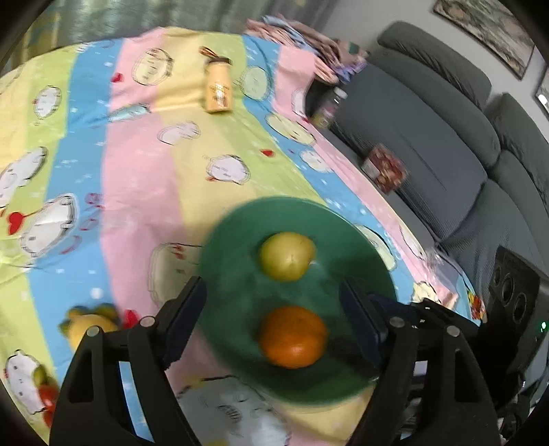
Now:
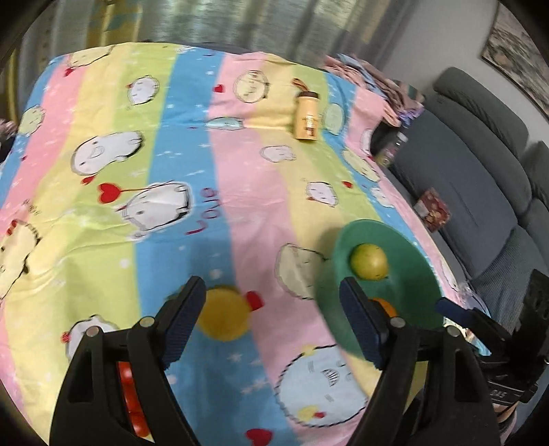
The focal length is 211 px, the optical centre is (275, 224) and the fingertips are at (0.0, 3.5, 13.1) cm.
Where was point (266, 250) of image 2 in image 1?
[140, 258]
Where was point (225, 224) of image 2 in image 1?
[98, 234]
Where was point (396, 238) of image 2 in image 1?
[323, 215]
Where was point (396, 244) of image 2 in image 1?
[324, 221]
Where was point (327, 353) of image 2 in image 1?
[219, 387]
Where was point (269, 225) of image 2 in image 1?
[143, 224]
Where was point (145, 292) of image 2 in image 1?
[44, 323]
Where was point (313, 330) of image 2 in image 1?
[199, 356]
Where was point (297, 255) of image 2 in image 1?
[181, 256]
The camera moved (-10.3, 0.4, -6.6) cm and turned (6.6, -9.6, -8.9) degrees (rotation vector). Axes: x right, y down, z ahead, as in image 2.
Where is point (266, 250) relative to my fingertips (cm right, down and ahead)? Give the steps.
In image 1: (140, 258)
Lens distortion: too large to triangulate
Depth by eye ≈ 26.7 cm
Right of the camera = (x − centre x) × depth / focal length = (266 − 275) × 26.7 / 211 = -1.1 cm
Down from the camera = (y − centre y) × depth / focal length = (250 − 224) × 26.7 / 211 = 3.3 cm
Offset = (right, down, depth) − fingertips = (-1.1, 3.3, 26.7) − (0.0, 3.5, 13.1) = (-1.1, -0.2, 13.6) cm
Would the fingertips close on that exact spot? no
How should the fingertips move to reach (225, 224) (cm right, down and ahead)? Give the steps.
In image 1: (98, 234)
Lens distortion: too large to triangulate
Depth by eye ≈ 26.6 cm
Right of the camera = (x − centre x) × depth / focal length = (225 − 275) × 26.6 / 211 = -6.3 cm
Down from the camera = (y − centre y) × depth / focal length = (224 − 224) × 26.6 / 211 = 0.0 cm
Offset = (right, down, depth) − fingertips = (-6.3, 0.0, 26.6) − (0.0, 3.5, 13.1) = (-6.3, -3.5, 13.5) cm
Would the fingertips close on that exact spot? no
